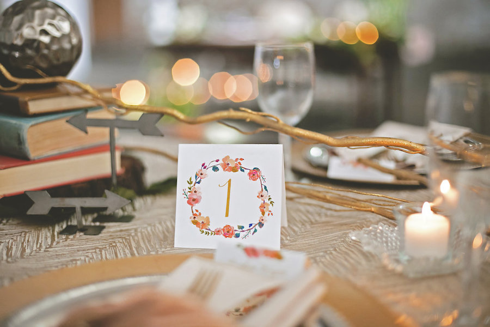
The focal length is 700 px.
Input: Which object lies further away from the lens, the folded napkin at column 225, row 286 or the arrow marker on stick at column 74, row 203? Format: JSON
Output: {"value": "arrow marker on stick"}
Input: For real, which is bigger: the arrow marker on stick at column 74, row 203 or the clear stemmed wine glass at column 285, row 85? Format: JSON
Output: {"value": "clear stemmed wine glass"}
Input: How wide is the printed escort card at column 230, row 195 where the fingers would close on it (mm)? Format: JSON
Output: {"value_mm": 105}
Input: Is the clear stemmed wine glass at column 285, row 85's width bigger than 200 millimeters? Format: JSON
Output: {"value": false}
